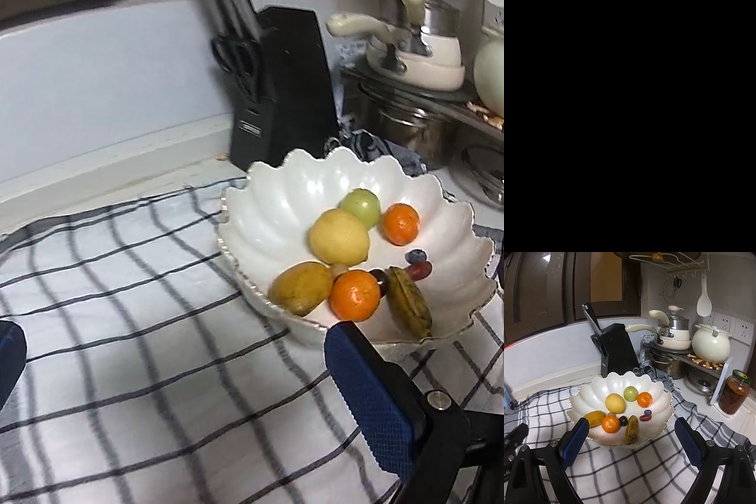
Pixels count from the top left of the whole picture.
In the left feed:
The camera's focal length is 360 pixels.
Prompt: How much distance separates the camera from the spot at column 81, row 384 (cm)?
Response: 26.9 cm.

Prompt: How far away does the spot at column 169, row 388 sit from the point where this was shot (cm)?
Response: 27.7 cm.

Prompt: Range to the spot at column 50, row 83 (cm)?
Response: 35.7 cm.

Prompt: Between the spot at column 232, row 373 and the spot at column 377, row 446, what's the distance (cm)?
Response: 22.4 cm.

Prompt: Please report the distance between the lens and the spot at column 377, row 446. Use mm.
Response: 80 mm.

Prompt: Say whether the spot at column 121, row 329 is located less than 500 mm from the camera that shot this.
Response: Yes.

